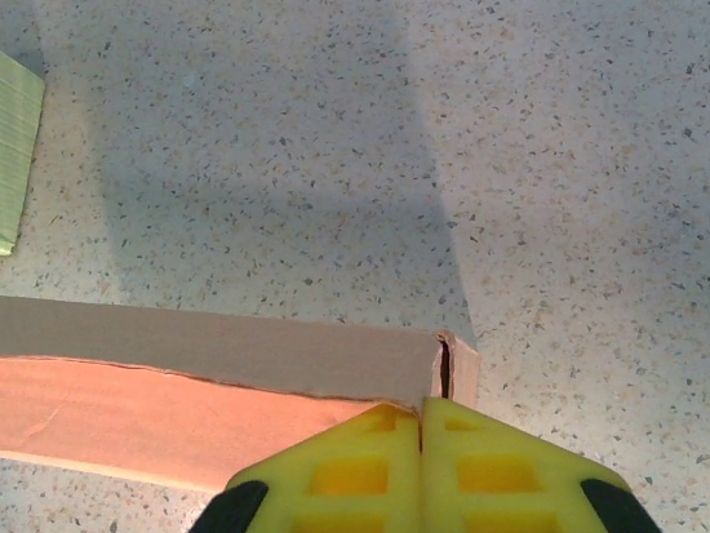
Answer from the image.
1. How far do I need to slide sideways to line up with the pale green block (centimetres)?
22.2 cm left
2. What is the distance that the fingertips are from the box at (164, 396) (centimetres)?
Around 6.5 cm
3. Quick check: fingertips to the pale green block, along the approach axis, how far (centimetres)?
Around 21.8 cm
